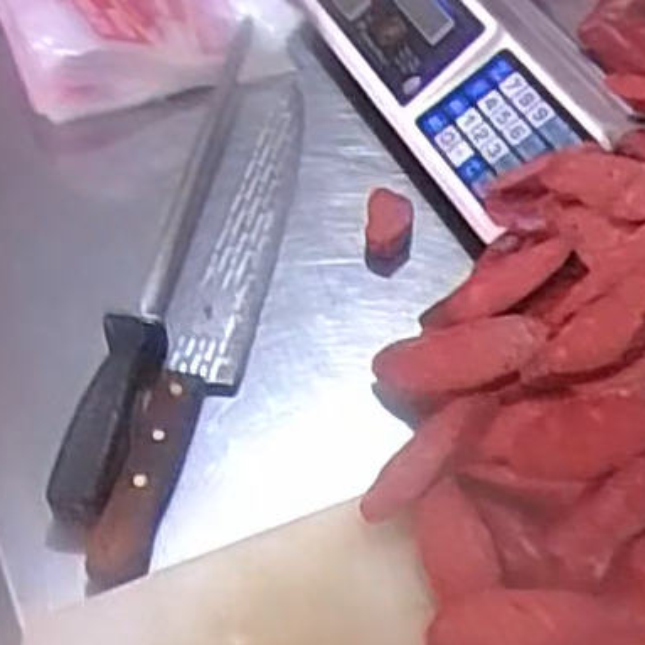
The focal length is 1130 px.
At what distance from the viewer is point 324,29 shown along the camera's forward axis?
0.801 m

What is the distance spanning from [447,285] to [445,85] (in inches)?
5.88

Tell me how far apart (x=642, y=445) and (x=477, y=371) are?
0.112 m

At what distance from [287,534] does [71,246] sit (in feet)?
0.910

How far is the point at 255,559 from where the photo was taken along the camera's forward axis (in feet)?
1.780

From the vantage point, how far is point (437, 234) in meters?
0.721

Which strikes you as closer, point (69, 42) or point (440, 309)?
point (440, 309)

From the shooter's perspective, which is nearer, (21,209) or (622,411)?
(622,411)

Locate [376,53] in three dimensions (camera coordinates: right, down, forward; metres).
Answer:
(0.037, -0.181, 0.765)

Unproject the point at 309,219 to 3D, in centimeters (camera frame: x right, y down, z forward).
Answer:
(-0.8, -6.6, 73.5)

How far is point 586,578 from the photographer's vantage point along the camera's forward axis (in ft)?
1.664

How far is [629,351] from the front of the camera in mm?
561

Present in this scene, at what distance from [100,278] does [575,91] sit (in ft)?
1.031

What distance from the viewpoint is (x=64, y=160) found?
0.785 m

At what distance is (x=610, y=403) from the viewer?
20.44 inches

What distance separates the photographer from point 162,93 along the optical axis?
0.783 meters

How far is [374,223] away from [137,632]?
0.307 meters

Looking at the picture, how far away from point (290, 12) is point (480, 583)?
45.9cm

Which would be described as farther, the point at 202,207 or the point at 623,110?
the point at 202,207

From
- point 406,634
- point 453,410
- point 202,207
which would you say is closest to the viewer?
point 406,634

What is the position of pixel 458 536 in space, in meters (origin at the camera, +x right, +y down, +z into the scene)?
(0.066, 0.104, 0.541)

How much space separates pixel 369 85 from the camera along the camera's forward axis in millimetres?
773

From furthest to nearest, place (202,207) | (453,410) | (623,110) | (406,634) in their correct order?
(202,207), (623,110), (453,410), (406,634)
